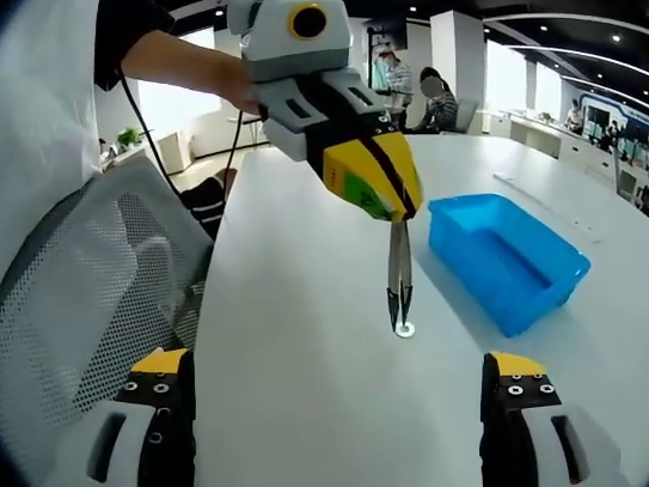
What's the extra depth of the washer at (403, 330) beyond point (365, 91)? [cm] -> 4.0 cm
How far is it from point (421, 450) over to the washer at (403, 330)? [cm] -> 9.9 cm
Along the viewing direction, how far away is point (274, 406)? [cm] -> 14.4 cm
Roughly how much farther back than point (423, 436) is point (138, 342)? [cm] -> 5.6 cm
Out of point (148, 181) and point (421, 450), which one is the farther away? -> point (148, 181)
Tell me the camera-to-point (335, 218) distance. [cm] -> 35.0 cm
